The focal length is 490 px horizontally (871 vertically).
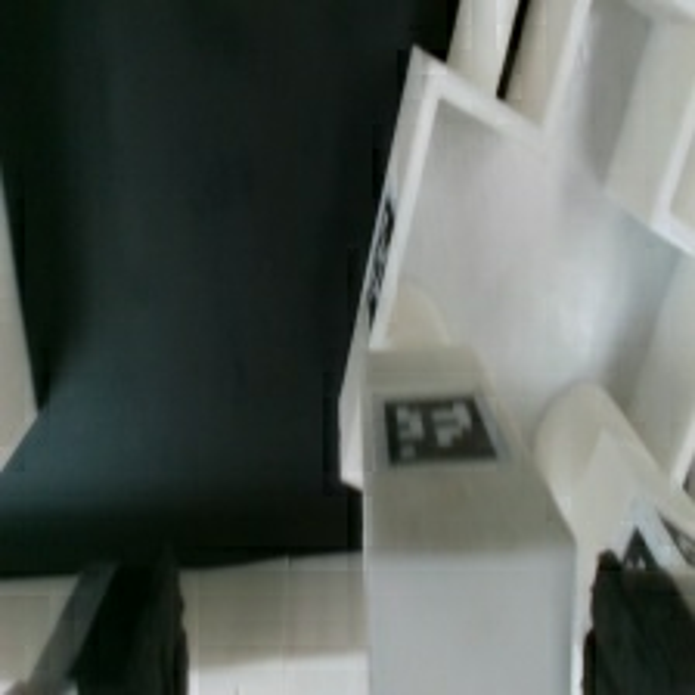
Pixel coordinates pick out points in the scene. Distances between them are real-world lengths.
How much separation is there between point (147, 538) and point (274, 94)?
0.335ft

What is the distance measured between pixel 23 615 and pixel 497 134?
7.24 inches

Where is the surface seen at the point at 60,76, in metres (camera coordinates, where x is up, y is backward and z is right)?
(0.045, -0.146, -0.087)

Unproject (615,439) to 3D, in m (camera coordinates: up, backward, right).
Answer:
(-0.016, -0.146, 0.078)

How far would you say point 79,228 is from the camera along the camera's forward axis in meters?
0.156

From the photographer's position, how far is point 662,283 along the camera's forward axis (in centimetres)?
16.7

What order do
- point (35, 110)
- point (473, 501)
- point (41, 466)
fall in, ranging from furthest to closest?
point (41, 466), point (35, 110), point (473, 501)

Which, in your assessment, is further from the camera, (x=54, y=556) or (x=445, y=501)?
(x=54, y=556)

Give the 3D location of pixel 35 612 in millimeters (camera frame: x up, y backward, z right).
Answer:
(-53, -171, -110)

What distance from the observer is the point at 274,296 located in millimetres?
163

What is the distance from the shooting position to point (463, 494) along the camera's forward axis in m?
0.081

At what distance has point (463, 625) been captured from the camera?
0.238 ft

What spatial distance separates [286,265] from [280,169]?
0.018 meters

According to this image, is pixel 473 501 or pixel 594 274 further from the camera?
pixel 594 274

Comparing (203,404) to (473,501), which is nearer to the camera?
(473,501)

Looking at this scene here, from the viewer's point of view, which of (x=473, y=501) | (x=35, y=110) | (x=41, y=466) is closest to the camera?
(x=473, y=501)

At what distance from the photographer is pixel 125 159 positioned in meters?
0.152

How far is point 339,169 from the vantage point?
0.510ft

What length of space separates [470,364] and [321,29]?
7.2cm

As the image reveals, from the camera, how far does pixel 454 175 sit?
0.156 m

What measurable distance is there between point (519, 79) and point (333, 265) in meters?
0.065

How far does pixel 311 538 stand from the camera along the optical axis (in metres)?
0.183

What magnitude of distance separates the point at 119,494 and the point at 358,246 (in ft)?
0.326
